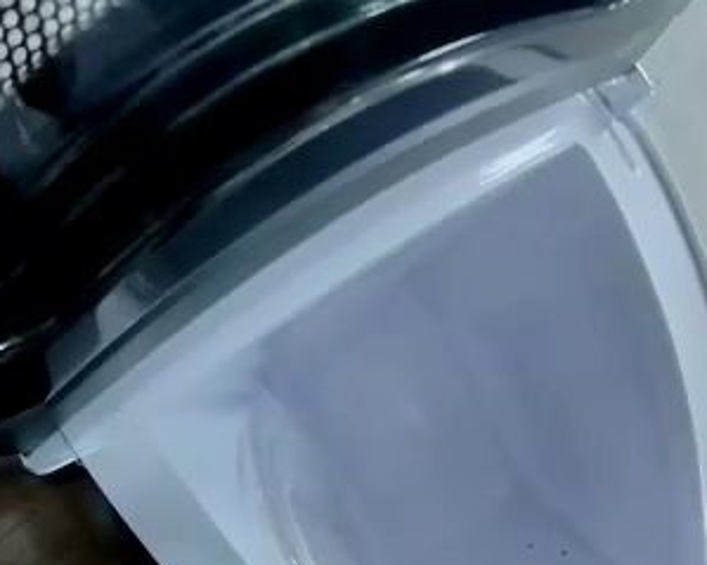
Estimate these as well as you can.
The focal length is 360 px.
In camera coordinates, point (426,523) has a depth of 33.6 centimetres.
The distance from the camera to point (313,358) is 36.2 centimetres.
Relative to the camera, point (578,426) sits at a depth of 24.1 centimetres.
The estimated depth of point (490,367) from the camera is 33.5 centimetres.
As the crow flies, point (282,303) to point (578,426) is 25.5 centimetres.
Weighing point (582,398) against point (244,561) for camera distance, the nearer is point (244,561).
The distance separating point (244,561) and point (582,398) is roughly 24.5 centimetres.
